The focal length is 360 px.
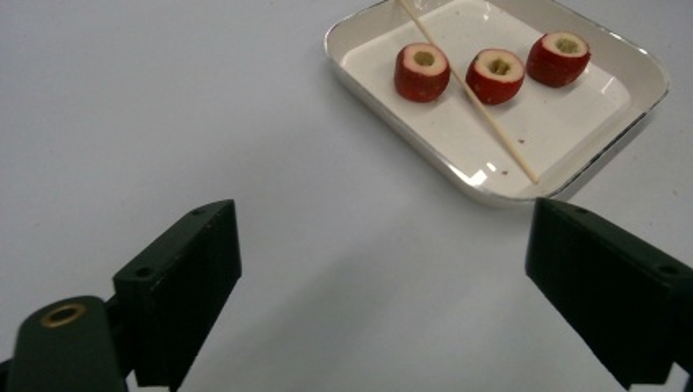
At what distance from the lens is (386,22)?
0.22m

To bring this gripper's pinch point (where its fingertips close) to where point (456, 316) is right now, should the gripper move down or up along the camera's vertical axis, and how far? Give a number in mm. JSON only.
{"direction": "down", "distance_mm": 40}

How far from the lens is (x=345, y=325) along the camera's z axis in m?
0.14

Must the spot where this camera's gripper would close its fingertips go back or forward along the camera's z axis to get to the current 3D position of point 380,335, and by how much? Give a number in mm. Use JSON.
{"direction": "forward", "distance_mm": 22}

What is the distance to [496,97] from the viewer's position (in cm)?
18.9

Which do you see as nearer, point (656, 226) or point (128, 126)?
point (656, 226)

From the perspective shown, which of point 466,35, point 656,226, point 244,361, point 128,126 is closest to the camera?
point 244,361

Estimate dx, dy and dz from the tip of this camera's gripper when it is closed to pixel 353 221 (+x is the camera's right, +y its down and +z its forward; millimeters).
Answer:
(-6, 4, 47)

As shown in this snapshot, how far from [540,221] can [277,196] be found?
11.2 cm

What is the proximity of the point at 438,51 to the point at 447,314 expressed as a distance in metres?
0.13

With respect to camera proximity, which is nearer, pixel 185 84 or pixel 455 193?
pixel 455 193

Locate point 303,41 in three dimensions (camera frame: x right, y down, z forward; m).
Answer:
(-0.028, -0.098, 0.225)

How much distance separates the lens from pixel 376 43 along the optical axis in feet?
0.73

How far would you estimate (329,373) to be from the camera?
0.13m

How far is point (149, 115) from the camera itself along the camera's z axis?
0.623 feet

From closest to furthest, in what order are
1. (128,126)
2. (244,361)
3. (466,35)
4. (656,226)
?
(244,361)
(656,226)
(128,126)
(466,35)

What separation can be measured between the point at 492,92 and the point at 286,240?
132 mm

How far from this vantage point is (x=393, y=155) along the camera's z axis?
0.18m

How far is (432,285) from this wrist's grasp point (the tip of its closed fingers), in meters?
0.05

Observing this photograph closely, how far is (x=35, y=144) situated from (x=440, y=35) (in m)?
0.24

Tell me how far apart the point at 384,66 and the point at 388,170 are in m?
0.07

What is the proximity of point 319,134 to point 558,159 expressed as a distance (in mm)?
123

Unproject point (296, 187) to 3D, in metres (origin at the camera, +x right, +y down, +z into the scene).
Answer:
(-0.024, -0.004, 0.169)

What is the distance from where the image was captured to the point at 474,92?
193mm

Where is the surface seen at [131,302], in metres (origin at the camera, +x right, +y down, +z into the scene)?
(-0.037, 0.018, 0.061)

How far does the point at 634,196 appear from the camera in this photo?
0.17 metres
